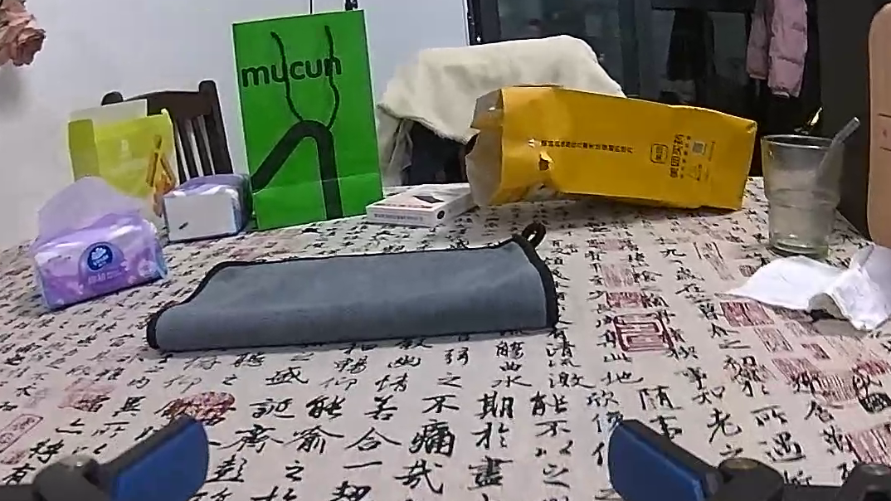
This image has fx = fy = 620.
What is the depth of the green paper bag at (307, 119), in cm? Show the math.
Physical span ≈ 16.9 cm
Opposite edges: (243, 126), (373, 112)
Span in the image = sqrt((373 - 243)^2 + (126 - 112)^2) = 131 px
Depth = focal length * physical span / span in the image = 620 * 16.9 / 131 = 80.0 cm
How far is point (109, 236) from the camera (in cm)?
57.5
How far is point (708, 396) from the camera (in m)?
0.306
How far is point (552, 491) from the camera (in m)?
0.255
